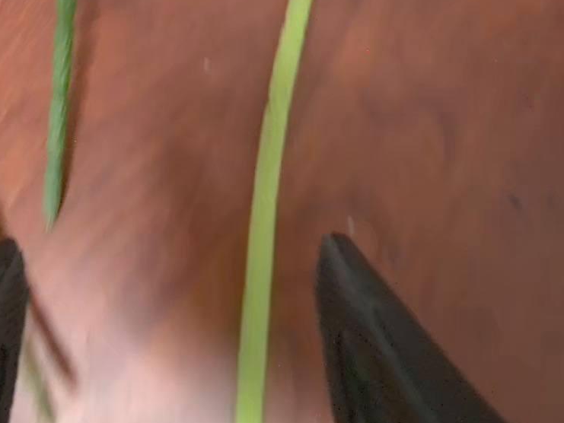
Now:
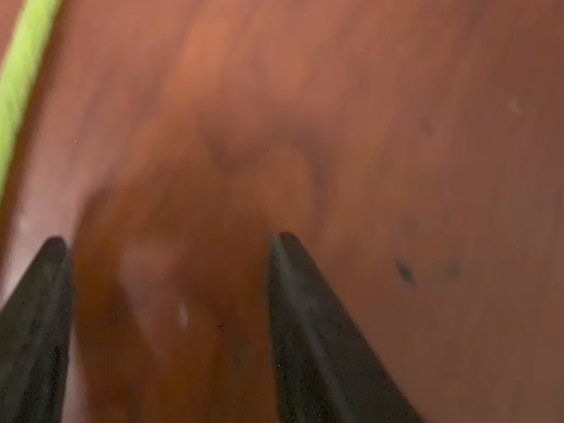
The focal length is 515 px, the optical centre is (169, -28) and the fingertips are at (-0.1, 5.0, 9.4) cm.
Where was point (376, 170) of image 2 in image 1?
[490, 130]
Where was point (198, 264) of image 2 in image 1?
[360, 189]
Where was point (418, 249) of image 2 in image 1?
[523, 187]
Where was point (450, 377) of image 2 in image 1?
[552, 280]
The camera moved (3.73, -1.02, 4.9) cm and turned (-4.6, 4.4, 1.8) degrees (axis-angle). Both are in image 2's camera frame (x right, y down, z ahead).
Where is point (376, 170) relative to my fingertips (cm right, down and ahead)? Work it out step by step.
Same point in image 1: (490, 130)
Lens distortion: small
With the camera's turn undone = (490, 130) rotated by (4.6, -4.4, -1.8) degrees = (436, 71)
Parallax in y = 71 - 170 = -99 px
Pixels from centre = 71 - (-28) = 99 px
Depth = (focal length * move down - pixels from centre * move ahead) / parallax = (515 * (-1.02) - 99 * 4.9) / (-99) = (-525.3 - 485.1) / (-99) = -1010.4 / (-99) = 10.2 cm
Right of the camera: about 4.1 cm
Down from the camera: about 3.7 cm
From the fingertips = (right, down, depth) - fingertips = (4.1, 3.7, 10.2) - (-0.1, 5.0, 9.4) = (4.2, -1.3, 0.8) cm
Would the fingertips close on that exact spot? maybe
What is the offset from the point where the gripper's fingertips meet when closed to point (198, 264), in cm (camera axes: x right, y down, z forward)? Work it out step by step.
Same point in image 1: (360, 189)
Lens distortion: small
With the camera's turn undone = (360, 189) rotated by (4.6, -4.4, -1.8) degrees = (317, 132)
Parallax in y = 132 - 264 = -132 px
Pixels from centre = 132 - (-28) = 160 px
Depth = (focal length * move down - pixels from centre * move ahead) / parallax = (515 * (-1.02) - 160 * 4.9) / (-132) = (-525.3 - 784) / (-132) = -1309.3 / (-132) = 9.9 cm
Right of the camera: about 0.6 cm
Down from the camera: about 5.3 cm
From the fingertips = (right, down, depth) - fingertips = (0.6, 5.3, 9.9) - (-0.1, 5.0, 9.4) = (0.7, 0.3, 0.5) cm
Would the fingertips close on that exact spot? yes
